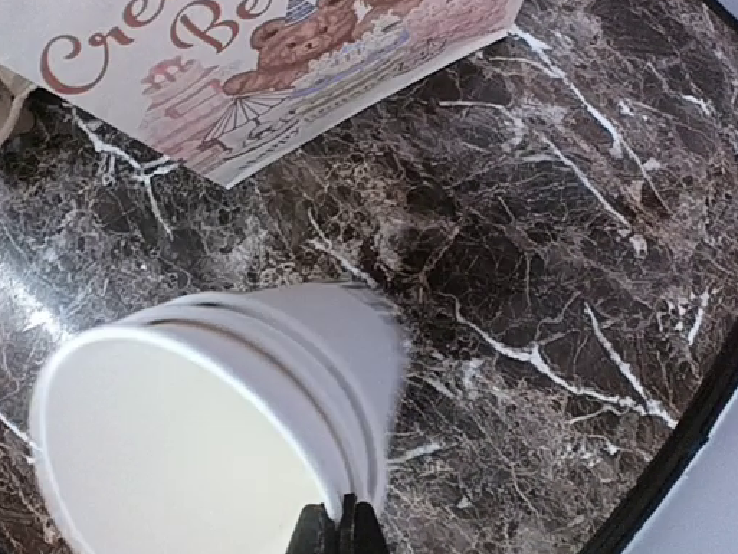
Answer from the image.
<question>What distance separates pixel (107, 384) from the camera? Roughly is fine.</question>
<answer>11 centimetres.</answer>
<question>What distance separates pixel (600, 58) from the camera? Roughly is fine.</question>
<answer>29 centimetres.</answer>
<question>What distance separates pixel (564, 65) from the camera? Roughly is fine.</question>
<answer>29 centimetres.</answer>
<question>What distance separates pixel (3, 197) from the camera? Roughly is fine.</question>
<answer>29 centimetres.</answer>
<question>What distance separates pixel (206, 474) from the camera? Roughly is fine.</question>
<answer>13 centimetres.</answer>
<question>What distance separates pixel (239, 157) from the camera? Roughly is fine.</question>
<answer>25 centimetres.</answer>
